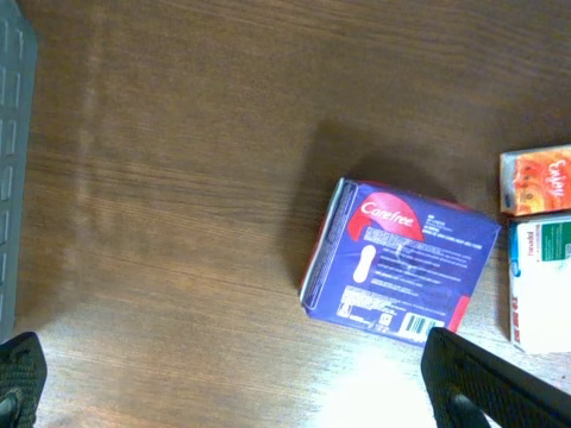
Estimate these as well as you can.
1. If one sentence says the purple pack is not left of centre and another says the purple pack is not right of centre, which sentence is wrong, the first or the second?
the second
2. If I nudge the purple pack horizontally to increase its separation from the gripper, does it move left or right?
right
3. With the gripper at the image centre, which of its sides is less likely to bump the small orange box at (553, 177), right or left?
left
